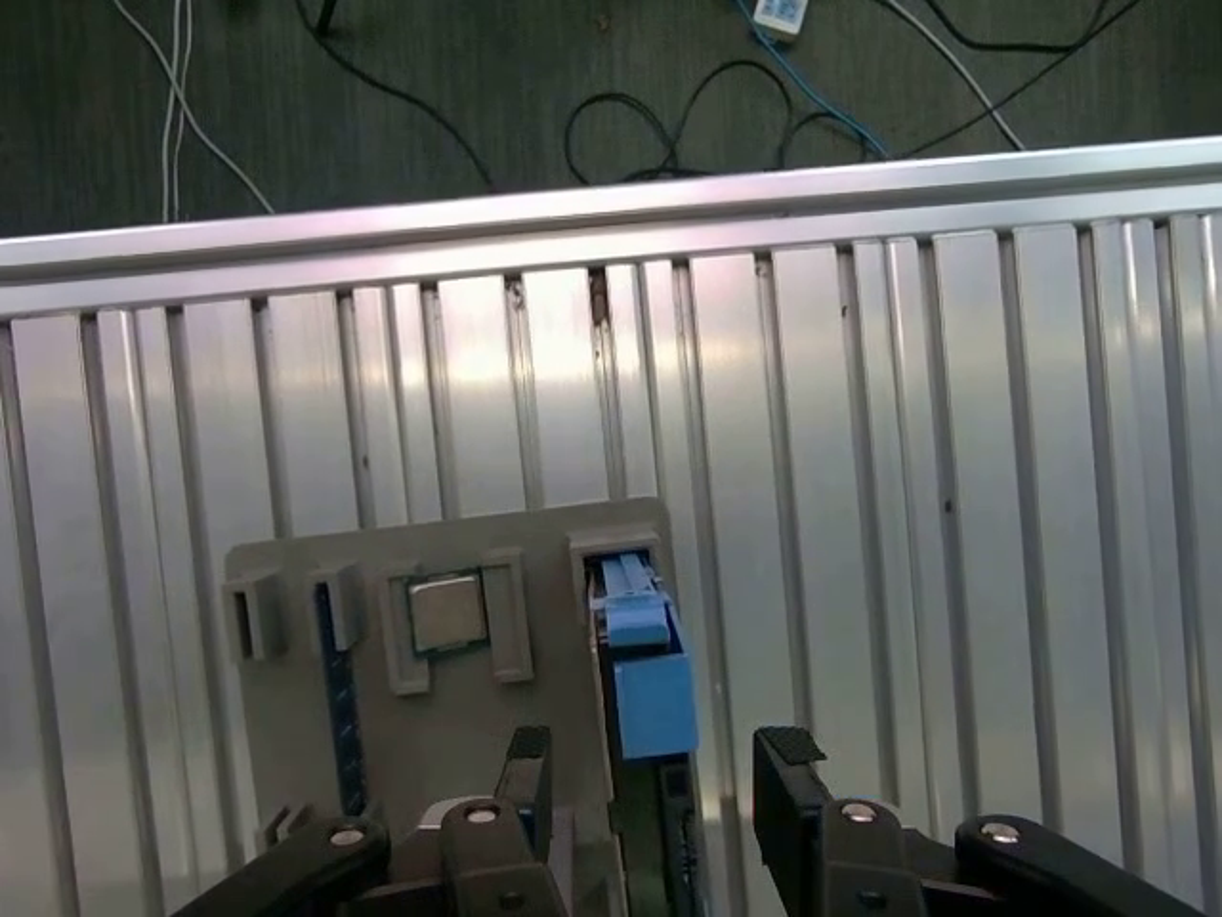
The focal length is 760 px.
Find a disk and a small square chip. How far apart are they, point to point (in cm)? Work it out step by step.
Disk: at (650, 705), depth: about 20.3 cm
Small square chip: at (443, 612), depth: about 34.3 cm
Offset in the image plane: about 8.5 cm
Depth offset = 34.3 - 20.3 = 14.0 cm
Total distance = sqrt(offset in the image plane^2 + depth offset^2) = sqrt(8.5^2 + 14.0^2) = 16.4 cm
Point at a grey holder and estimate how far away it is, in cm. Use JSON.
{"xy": [545, 537], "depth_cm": 35.2}
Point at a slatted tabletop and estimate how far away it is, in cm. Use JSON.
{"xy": [955, 480], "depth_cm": 37.1}
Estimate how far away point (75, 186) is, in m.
1.169
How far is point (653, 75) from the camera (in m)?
1.192
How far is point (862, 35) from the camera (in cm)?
120.5
